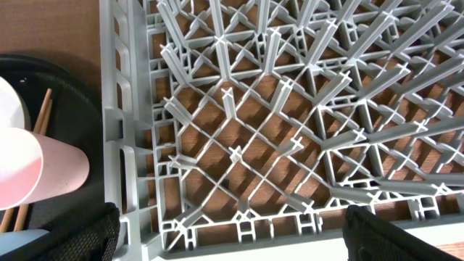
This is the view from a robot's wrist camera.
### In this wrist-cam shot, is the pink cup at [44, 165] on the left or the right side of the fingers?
Confirmed: left.

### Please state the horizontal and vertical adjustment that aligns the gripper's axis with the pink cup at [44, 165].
Move the gripper 17.3 cm to the left and 4.9 cm down.

